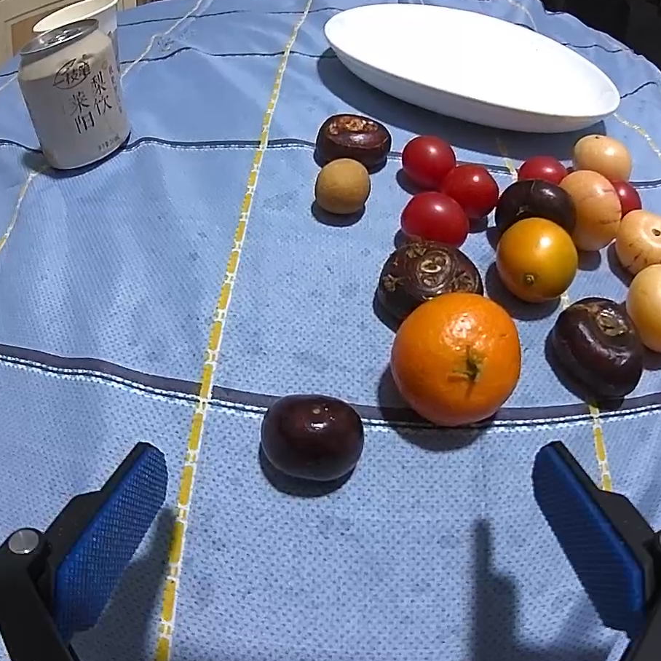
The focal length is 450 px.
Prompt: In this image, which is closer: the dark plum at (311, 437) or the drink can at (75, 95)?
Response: That would be the dark plum.

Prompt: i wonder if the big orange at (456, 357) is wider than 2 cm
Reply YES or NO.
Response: YES

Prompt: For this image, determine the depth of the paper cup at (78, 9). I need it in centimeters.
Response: I'd estimate 25.0 cm.

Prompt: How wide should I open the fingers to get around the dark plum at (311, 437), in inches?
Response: 1.3 in, roughly.

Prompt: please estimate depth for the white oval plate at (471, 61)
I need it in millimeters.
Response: I'd estimate 362 mm.

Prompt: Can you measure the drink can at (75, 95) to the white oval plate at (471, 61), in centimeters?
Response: It's about 34.0 cm.

